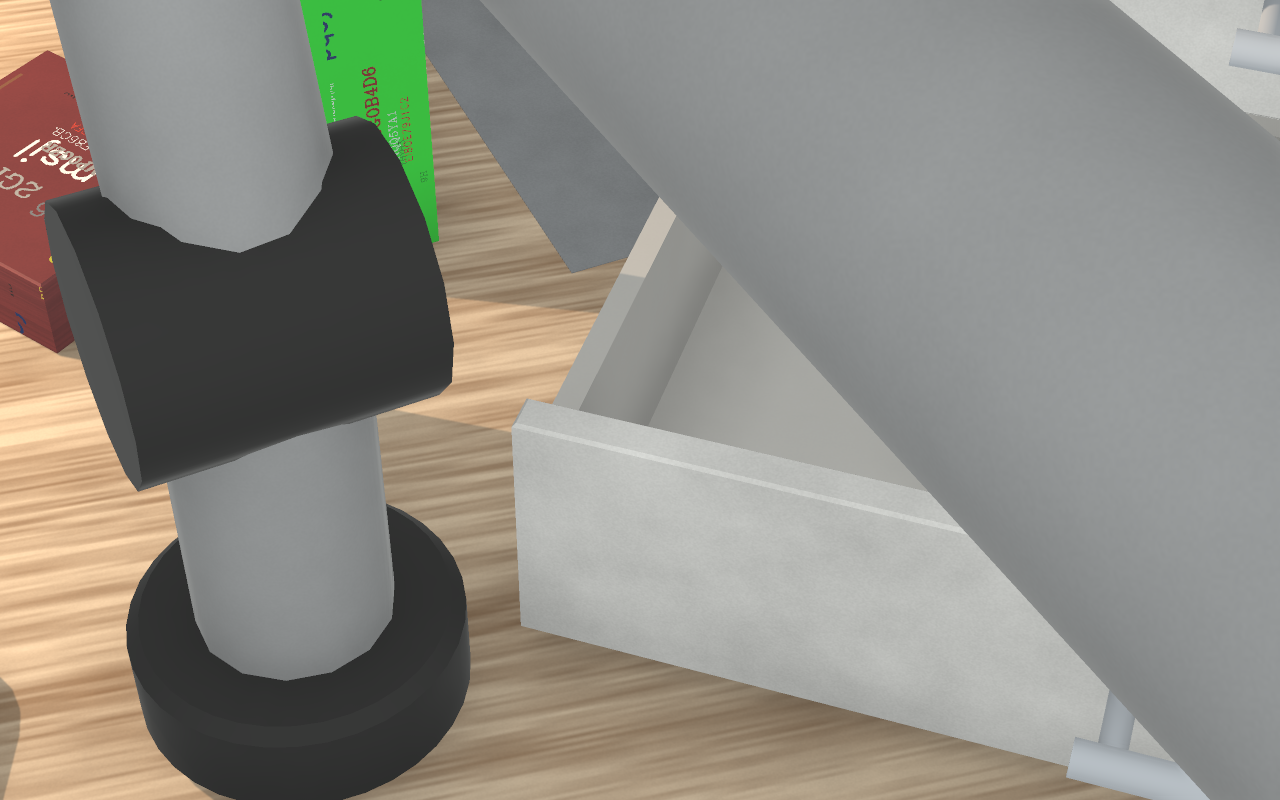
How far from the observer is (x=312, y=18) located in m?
0.71

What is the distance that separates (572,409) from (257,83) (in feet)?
0.47

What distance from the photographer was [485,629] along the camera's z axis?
2.162 ft

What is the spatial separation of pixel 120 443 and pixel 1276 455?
0.38m

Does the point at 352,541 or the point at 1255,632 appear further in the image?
the point at 352,541

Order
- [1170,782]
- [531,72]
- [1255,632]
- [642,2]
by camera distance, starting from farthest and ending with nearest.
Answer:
[531,72] → [1170,782] → [642,2] → [1255,632]

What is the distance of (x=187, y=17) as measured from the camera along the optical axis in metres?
0.48

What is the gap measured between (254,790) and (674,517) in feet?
0.46

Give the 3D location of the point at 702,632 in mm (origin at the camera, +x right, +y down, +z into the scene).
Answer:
(18, 67, 624)

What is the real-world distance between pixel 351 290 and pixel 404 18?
233 millimetres

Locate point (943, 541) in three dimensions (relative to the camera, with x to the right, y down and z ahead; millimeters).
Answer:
(79, 37, 568)

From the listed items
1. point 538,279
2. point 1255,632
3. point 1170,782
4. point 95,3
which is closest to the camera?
point 1255,632

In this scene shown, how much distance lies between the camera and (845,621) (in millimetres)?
601

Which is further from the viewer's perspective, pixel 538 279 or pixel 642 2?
pixel 538 279

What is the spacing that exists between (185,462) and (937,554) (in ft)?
0.64

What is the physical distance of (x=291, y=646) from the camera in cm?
59.1

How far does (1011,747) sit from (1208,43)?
0.23 m

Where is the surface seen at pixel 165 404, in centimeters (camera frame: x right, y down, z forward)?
(-11.0, 0.1, 50.3)

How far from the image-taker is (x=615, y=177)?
821 millimetres

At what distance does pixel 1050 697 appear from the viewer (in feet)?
1.95

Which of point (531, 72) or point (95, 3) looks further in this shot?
point (531, 72)

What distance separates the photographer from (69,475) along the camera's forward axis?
0.70 metres

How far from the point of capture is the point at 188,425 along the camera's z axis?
0.51 meters
